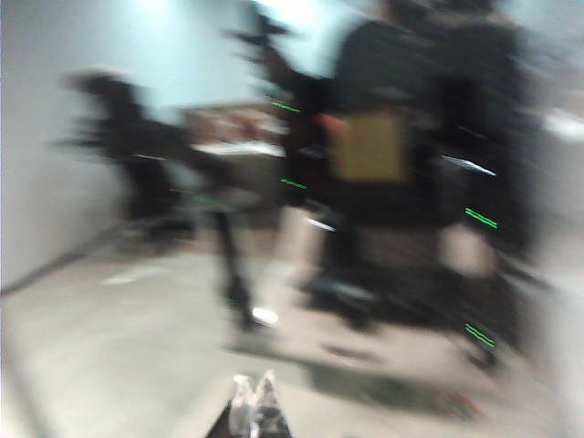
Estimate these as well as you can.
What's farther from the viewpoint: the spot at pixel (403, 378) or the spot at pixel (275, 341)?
the spot at pixel (275, 341)
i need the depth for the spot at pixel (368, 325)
1097 millimetres
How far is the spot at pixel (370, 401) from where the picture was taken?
901 millimetres
